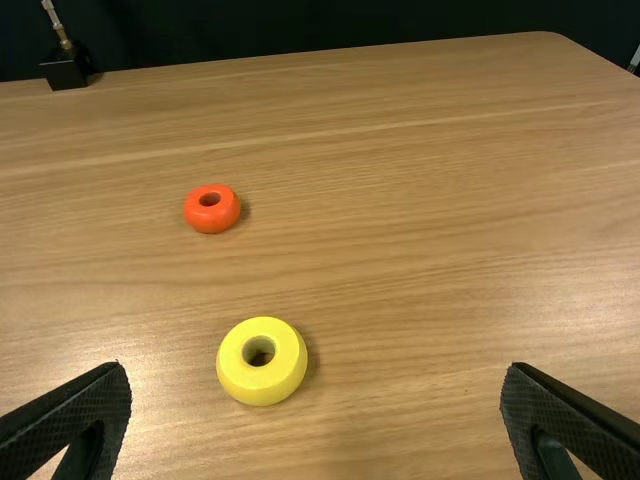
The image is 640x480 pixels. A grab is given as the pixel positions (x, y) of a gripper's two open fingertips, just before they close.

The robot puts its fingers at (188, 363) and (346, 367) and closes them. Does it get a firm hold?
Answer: Yes

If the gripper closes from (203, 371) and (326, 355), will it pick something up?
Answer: Yes

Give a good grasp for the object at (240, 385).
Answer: [[201, 388], [323, 348]]

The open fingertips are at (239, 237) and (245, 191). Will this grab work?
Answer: No

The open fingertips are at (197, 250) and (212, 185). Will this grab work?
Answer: Yes

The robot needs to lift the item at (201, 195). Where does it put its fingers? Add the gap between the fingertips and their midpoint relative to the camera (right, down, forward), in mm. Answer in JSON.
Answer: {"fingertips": [[173, 225], [254, 204]], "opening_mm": 65, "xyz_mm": [-79, -21, 310]}

